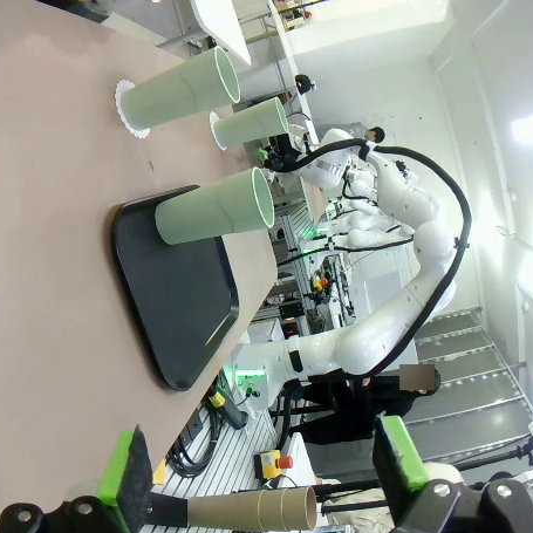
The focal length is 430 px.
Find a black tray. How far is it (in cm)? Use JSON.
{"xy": [180, 292], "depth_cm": 63.2}
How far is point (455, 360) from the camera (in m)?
4.646
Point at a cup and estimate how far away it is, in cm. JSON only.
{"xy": [236, 204], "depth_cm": 54.9}
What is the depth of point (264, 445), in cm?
123.6
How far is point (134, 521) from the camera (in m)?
0.108
